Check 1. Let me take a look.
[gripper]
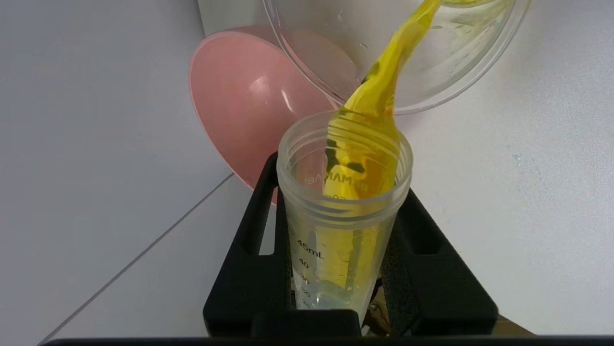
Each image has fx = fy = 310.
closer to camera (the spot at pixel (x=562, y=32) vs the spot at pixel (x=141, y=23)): The spot at pixel (x=562, y=32).
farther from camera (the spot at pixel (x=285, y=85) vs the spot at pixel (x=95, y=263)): The spot at pixel (x=95, y=263).
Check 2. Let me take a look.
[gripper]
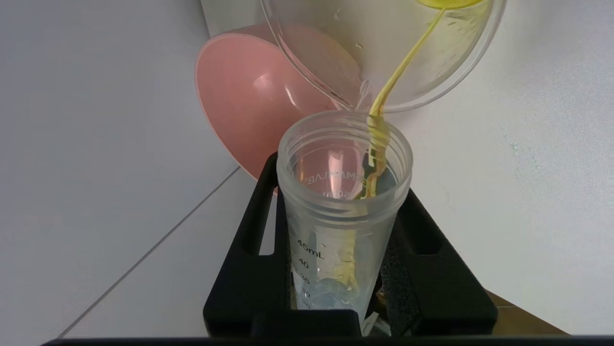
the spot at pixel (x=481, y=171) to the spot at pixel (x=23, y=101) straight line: 34 cm.
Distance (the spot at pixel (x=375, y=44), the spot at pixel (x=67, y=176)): 27 cm.
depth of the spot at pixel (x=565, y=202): 21 cm.
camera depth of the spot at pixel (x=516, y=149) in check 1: 20 cm.
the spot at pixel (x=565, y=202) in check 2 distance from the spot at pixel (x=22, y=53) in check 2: 38 cm.
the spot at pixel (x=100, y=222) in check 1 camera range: 29 cm.
